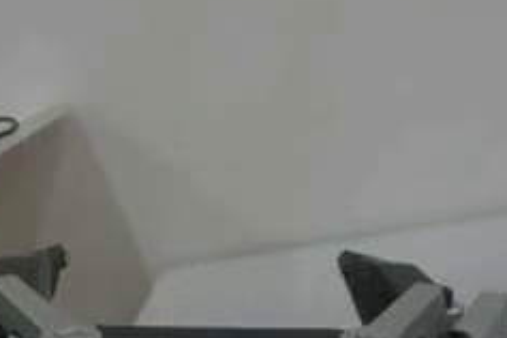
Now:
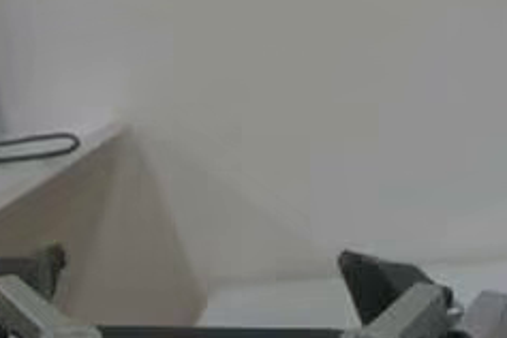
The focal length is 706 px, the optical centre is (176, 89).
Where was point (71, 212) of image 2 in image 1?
[15, 198]
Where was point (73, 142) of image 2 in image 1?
[12, 125]
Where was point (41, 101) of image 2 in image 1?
out of view
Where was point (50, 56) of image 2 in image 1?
out of view
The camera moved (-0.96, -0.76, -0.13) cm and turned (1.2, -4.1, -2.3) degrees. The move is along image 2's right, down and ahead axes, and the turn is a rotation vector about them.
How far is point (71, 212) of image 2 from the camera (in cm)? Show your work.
In image 1: (15, 198)
Lens distortion: small
With the camera's turn undone = (15, 198) rotated by (-1.2, 4.1, 2.3) degrees = (62, 206)
Disparity in x = 62 − 71 = -9 px, too small to triangulate
Depth ≈ 80.8 cm
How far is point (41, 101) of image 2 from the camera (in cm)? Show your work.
In image 1: out of view, so can't triangulate
Depth ≈ 80.1 cm
